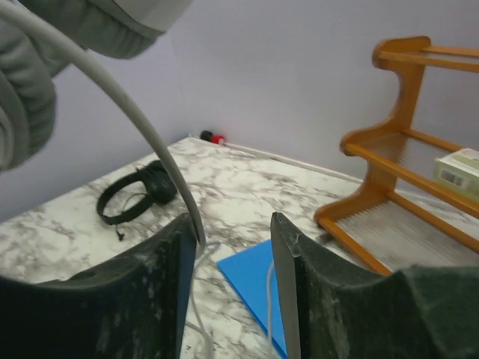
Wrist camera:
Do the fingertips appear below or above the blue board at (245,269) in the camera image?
above
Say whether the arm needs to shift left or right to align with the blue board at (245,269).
right
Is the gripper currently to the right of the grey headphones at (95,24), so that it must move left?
yes
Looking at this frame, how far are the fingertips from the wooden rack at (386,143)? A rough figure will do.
approx. 44 cm
